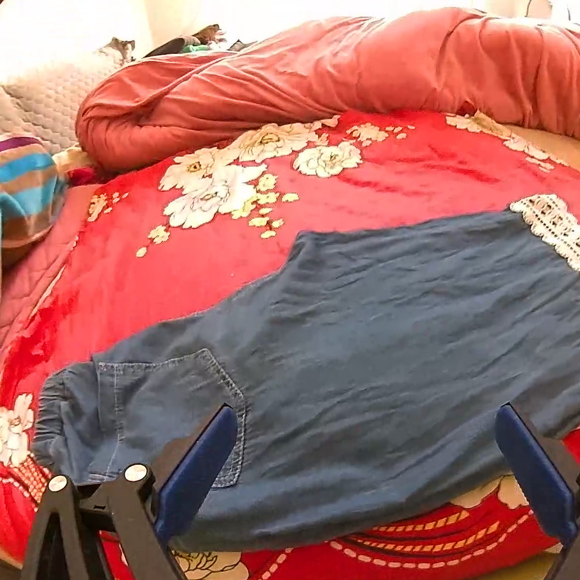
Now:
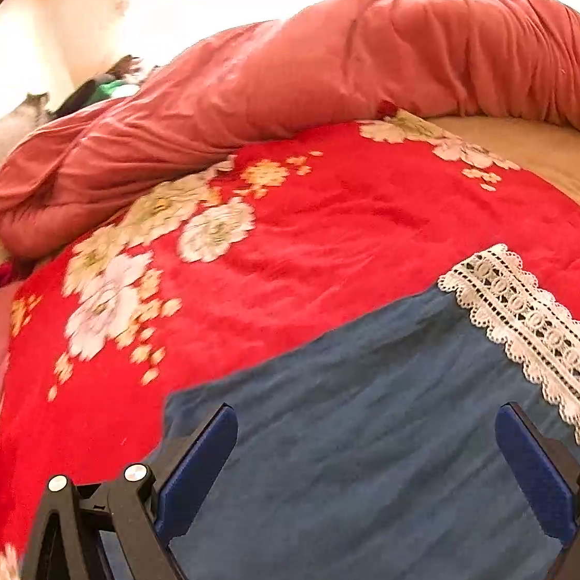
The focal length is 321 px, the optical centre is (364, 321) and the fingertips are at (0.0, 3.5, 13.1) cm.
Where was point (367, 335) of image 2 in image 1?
[463, 223]
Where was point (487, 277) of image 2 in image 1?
[543, 209]
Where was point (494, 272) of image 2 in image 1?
[547, 207]
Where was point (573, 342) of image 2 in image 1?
out of view
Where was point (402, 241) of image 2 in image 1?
[481, 188]
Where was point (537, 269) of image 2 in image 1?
[577, 218]
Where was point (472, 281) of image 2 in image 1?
[533, 209]
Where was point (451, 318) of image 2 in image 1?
[519, 226]
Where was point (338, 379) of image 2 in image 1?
[442, 243]
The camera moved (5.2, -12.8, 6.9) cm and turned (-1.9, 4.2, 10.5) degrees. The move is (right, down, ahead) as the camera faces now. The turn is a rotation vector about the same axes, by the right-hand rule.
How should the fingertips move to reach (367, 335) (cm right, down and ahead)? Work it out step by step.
Same point in image 1: (463, 223)
Lens distortion: too large to triangulate
Depth ~ 22.4 cm
Right of the camera = (x - centre x) * depth / focal length = (367 - 364) * 22.4 / 321 = 0.2 cm
Down from the camera = (y - centre y) * depth / focal length = (335 - 321) * 22.4 / 321 = 1.0 cm
Offset = (right, down, depth) - fingertips = (0.2, 1.0, 22.4) - (0.0, 3.5, 13.1) = (0.2, -2.5, 9.3) cm
Is that point where the fingertips would close? no
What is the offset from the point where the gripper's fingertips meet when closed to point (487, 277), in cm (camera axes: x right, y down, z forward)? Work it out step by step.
Same point in image 1: (543, 209)
Lens distortion: too large to triangulate
Depth ~ 23.0 cm
Right of the camera ~ 9.4 cm
Down from the camera ~ -3.3 cm
Offset = (right, down, depth) - fingertips = (9.4, -3.3, 23.0) - (0.0, 3.5, 13.1) = (9.4, -6.8, 9.9) cm
Is that point where the fingertips would close? no
